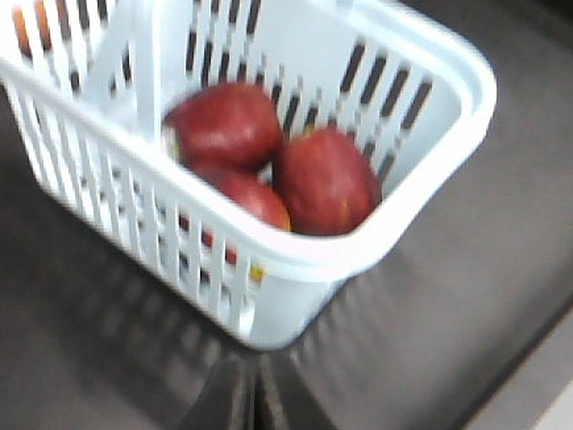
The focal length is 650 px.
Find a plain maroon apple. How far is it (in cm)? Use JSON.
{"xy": [326, 181], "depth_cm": 41.5}
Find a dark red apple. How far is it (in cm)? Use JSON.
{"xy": [225, 124], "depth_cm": 43.4}
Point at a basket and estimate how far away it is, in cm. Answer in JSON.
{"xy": [416, 81], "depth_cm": 40.3}
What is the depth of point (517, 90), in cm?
61.1
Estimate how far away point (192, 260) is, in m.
0.37
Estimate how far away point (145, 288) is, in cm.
43.7
